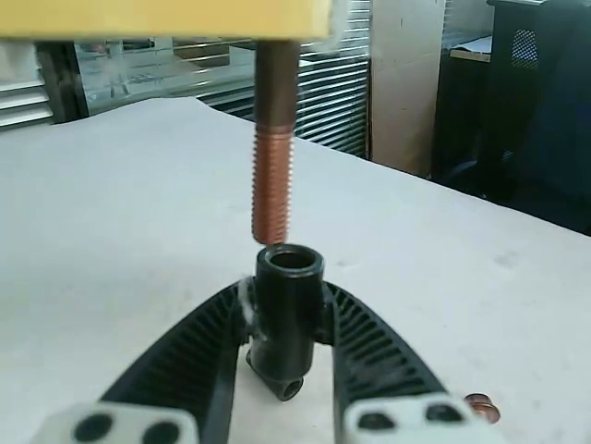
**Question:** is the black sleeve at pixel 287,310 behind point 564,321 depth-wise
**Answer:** no

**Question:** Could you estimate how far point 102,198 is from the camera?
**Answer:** 413 mm

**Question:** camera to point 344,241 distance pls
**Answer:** 346 mm

